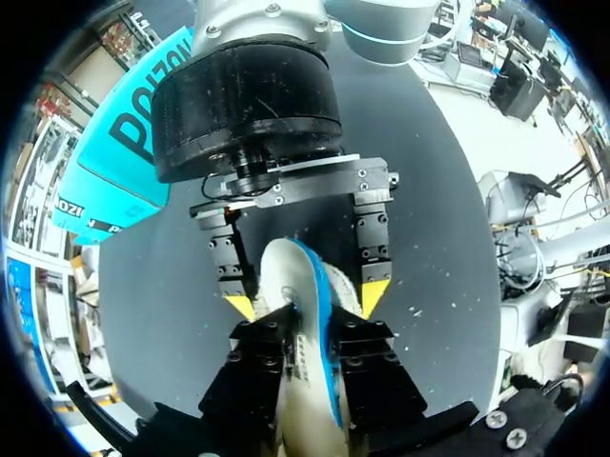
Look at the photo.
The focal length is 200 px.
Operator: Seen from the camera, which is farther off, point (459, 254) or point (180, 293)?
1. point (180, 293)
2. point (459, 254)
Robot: 1
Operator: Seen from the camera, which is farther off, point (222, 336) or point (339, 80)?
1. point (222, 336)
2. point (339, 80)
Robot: 2
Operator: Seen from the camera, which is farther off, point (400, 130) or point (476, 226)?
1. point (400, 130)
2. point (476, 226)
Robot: 1
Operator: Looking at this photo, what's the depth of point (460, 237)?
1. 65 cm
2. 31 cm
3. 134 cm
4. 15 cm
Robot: 4
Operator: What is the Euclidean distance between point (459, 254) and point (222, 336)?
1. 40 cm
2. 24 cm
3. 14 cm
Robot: 2
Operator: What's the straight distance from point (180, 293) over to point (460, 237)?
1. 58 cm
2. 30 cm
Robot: 2
